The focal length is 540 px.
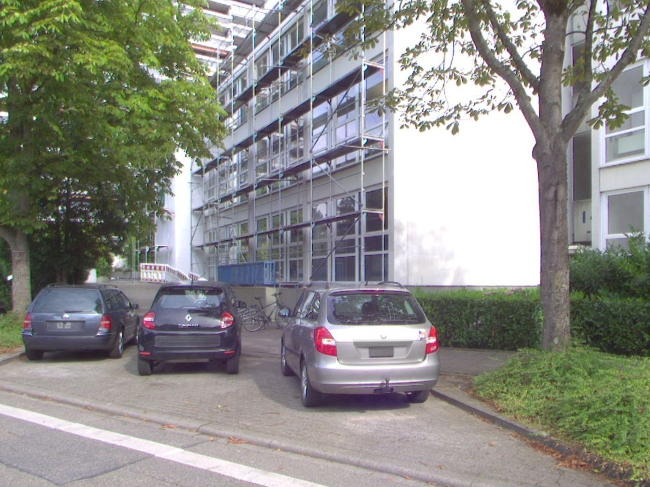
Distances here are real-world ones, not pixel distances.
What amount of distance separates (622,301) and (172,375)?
8547 millimetres

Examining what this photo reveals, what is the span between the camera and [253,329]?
1611cm

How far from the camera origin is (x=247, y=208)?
84.3 ft

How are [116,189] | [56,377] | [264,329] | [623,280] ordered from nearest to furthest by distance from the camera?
[56,377] < [623,280] < [264,329] < [116,189]

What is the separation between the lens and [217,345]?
8790 millimetres

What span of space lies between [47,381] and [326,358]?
192 inches

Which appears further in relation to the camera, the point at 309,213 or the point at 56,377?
the point at 309,213

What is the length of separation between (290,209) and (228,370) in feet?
41.6

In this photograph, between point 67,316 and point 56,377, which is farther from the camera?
point 67,316

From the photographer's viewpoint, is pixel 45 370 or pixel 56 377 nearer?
pixel 56 377

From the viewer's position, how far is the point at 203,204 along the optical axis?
103 ft

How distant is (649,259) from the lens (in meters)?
10.6

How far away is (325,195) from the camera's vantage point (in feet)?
62.2

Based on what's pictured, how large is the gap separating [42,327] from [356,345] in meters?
6.83

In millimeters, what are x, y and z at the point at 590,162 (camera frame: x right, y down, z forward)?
(10493, -3070, 21051)

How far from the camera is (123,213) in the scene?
19.3m

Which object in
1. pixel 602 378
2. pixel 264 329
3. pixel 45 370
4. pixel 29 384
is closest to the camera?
pixel 602 378

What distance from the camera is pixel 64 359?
1057cm

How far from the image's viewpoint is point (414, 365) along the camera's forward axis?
598 centimetres

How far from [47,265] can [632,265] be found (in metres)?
19.7

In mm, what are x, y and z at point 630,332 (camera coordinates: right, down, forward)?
(5652, 1585, 9649)

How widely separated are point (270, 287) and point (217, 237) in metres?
6.88

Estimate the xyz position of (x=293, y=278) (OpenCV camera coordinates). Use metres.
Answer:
(-1.25, 1.37, 21.76)
